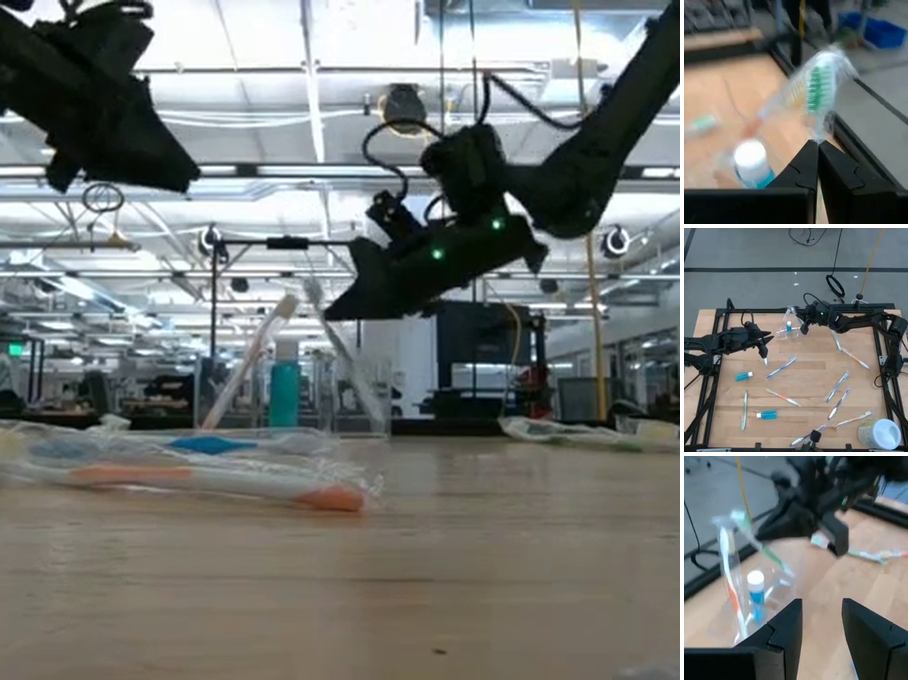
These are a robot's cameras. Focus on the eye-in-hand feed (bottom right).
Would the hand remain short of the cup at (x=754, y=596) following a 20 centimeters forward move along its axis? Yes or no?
no
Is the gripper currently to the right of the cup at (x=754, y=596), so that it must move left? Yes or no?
yes
